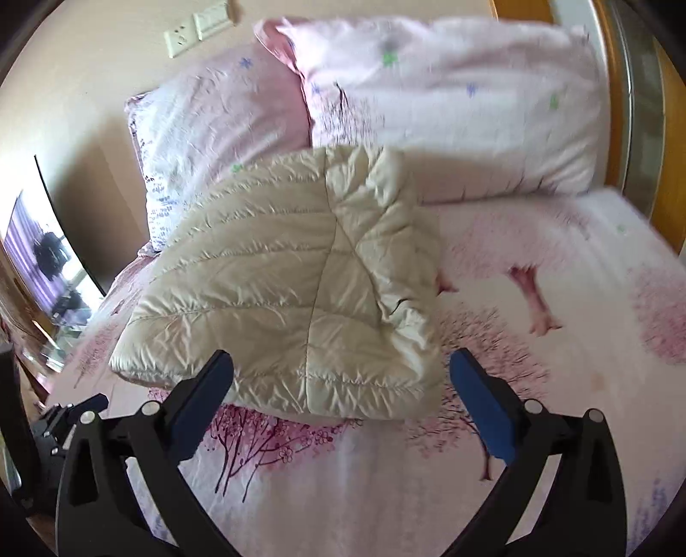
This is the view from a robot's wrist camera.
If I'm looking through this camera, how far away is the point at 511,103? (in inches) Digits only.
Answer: 9.2
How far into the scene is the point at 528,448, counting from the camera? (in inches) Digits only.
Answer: 1.8
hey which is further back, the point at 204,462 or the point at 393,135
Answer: point at 393,135
